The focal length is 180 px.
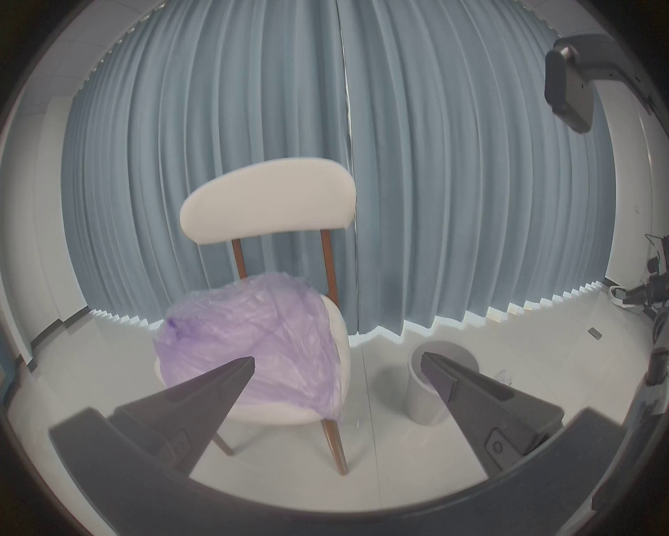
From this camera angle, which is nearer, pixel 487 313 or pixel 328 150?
pixel 328 150

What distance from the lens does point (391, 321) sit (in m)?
0.88

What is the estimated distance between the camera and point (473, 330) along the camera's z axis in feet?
2.72

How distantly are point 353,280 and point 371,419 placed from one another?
21.45 inches

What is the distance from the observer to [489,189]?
2.221 feet

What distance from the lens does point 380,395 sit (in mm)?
595

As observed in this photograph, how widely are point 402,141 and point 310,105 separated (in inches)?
15.60

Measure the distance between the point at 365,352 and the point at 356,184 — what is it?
75.3cm

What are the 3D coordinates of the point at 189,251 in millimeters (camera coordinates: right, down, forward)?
(-781, -91, 799)

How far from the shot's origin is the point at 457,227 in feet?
2.49

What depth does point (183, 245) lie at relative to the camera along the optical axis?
781 mm

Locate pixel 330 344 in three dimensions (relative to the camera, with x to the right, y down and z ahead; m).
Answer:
(-0.009, 0.138, 0.313)

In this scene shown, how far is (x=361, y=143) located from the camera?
61.5cm

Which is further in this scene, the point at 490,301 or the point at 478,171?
the point at 490,301

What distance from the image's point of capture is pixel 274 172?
0.39 m

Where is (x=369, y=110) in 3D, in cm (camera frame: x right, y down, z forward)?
(14.2, -65.3, 58.7)

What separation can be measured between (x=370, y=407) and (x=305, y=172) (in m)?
0.78

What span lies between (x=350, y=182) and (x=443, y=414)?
0.70 metres

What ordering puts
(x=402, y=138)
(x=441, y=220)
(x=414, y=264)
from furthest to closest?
(x=414, y=264) > (x=441, y=220) > (x=402, y=138)

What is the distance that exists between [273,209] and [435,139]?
722 millimetres

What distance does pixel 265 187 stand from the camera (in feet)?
1.32

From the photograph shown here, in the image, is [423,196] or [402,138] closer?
[402,138]

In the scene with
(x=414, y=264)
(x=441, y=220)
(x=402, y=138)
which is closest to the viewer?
(x=402, y=138)
